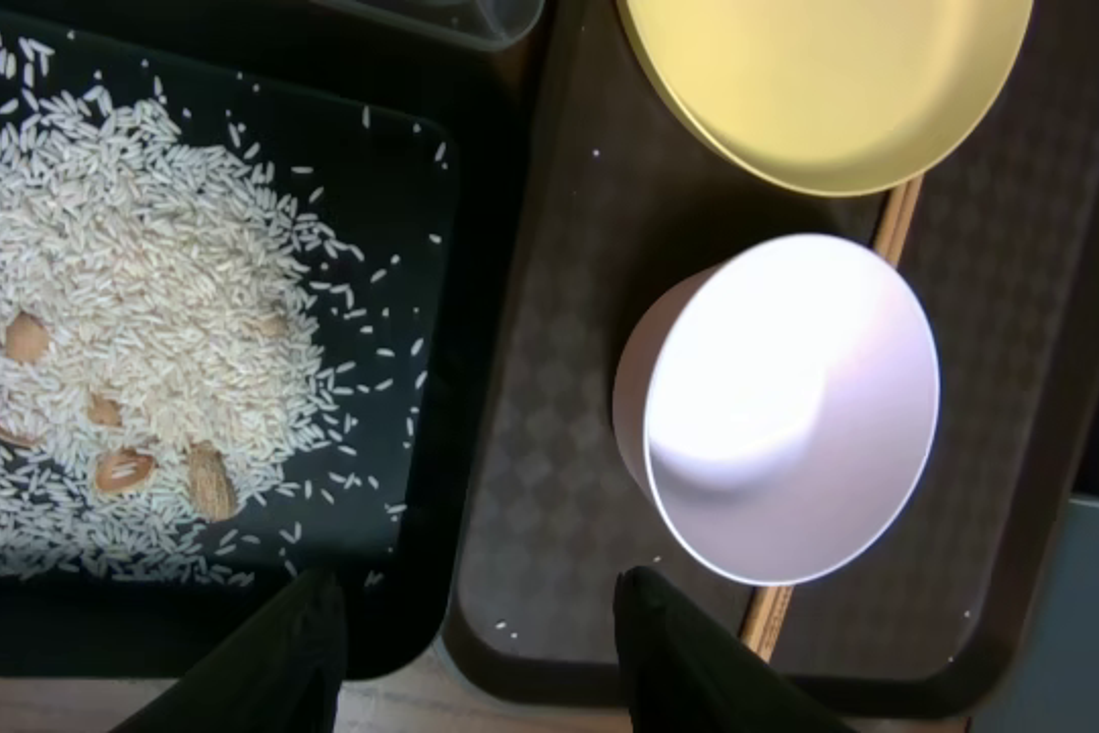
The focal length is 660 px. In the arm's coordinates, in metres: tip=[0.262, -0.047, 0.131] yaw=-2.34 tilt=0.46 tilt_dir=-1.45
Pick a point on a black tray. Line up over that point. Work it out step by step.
Black tray: pixel (70, 624)
Where the gripper would land: (353, 424)
Offset right in the image ≈ -0.086 m
Offset up in the image ≈ -0.054 m
Image right, in the arm's axes = (cos(yaw), sin(yaw)) = (cos(-2.34), sin(-2.34)) = (-0.696, -0.718)
Image up, in the arm's axes = (-sin(yaw), cos(yaw)) = (0.718, -0.696)
Move = offset right × image right + offset up × image up = -0.086 × (-0.696, -0.718) + (-0.054) × (0.718, -0.696) = (0.021, 0.099) m
Target = tip + move = (0.262, -0.047) + (0.021, 0.099) = (0.283, 0.052) m
Distance to move = √(0.021² + 0.099²) = 0.101 m
Lined up before moving (within 0.02 m)? 0.101 ≥ 0.02, so no
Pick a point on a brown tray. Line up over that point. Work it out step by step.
Brown tray: pixel (902, 632)
Where the gripper would land: (353, 424)
Offset right in the image ≈ 0.255 m
Offset up in the image ≈ -0.112 m
Image right, in the arm's axes = (cos(yaw), sin(yaw)) = (cos(-2.34), sin(-2.34)) = (-0.696, -0.718)
Image up, in the arm's axes = (-sin(yaw), cos(yaw)) = (0.718, -0.696)
Move = offset right × image right + offset up × image up = 0.255 × (-0.696, -0.718) + (-0.112) × (0.718, -0.696) = (-0.258, -0.105) m
Target = tip + move = (0.262, -0.047) + (-0.258, -0.105) = (0.004, -0.152) m
Distance to move = √((-0.258)² + (-0.105)²) = 0.279 m
Lined up before moving (within 0.02 m)? 0.279 ≥ 0.02, so no
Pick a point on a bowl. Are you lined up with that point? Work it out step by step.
Bowl: pixel (833, 90)
Where the gripper would land: (353, 424)
Offset right in the image ≈ 0.189 m
Offset up in the image ≈ 0.127 m
Image right, in the arm's axes = (cos(yaw), sin(yaw)) = (cos(-2.34), sin(-2.34)) = (-0.696, -0.718)
Image up, in the arm's axes = (-sin(yaw), cos(yaw)) = (0.718, -0.696)
Move = offset right × image right + offset up × image up = 0.189 × (-0.696, -0.718) + 0.127 × (0.718, -0.696) = (-0.040, -0.224) m
Target = tip + move = (0.262, -0.047) + (-0.040, -0.224) = (0.222, -0.271) m
Distance to move = √((-0.040)² + (-0.224)²) = 0.228 m
Lined up (within 0.02 m)? 0.228 ≥ 0.02, so no
